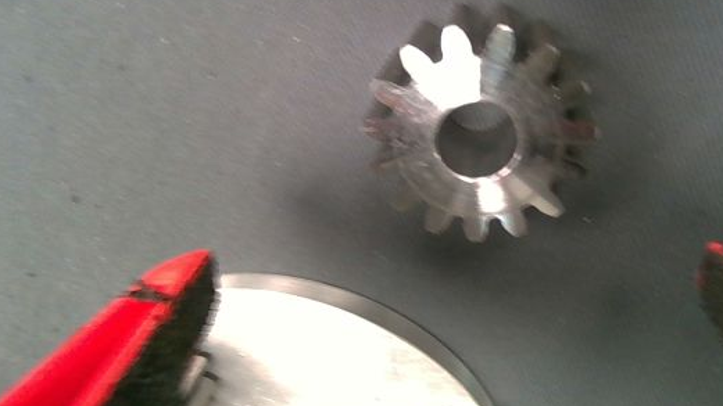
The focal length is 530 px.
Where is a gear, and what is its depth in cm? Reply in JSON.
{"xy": [478, 129], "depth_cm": 10.9}
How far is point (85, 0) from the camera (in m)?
0.118
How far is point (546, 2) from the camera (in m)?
0.107
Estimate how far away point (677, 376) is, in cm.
13.6
